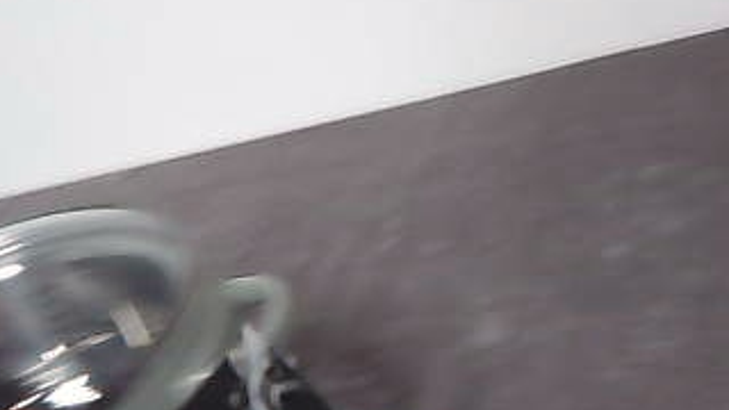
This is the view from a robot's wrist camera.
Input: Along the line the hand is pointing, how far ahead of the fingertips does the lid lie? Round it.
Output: 35cm.
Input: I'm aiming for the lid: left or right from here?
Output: Left.
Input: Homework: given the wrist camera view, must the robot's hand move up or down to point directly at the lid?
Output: Down.
